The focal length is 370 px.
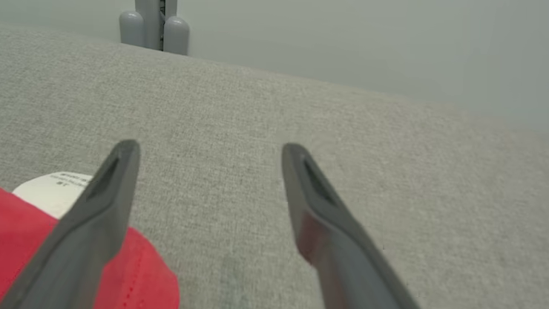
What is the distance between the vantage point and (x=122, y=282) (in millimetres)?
114

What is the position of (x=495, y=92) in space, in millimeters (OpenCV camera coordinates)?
(324, -93, 585)

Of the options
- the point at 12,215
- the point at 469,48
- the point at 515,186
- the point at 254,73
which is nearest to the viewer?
the point at 12,215

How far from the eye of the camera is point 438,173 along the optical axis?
0.775ft

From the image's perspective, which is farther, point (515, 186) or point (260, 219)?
point (515, 186)

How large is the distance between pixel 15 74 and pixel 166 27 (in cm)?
35.1

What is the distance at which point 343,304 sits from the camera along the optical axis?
0.071m

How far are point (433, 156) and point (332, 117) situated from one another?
66 millimetres

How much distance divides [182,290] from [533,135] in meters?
0.288

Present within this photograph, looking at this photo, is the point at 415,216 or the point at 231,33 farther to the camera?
the point at 231,33

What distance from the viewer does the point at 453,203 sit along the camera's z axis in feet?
0.722

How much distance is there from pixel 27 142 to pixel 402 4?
0.479 metres

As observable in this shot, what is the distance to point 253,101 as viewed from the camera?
0.807 feet

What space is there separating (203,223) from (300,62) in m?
0.445

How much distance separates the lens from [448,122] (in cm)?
28.5

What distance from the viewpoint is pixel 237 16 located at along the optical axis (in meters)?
0.518

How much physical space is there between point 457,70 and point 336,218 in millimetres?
556

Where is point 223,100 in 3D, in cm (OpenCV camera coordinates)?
(-3.4, -3.6, 23.7)

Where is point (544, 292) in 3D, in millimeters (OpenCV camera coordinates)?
(128, 66, 194)

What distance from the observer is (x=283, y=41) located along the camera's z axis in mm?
546

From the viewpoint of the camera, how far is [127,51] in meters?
0.261

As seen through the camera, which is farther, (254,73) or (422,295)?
(254,73)

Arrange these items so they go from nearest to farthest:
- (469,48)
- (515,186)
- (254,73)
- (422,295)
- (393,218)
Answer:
(422,295), (393,218), (515,186), (254,73), (469,48)
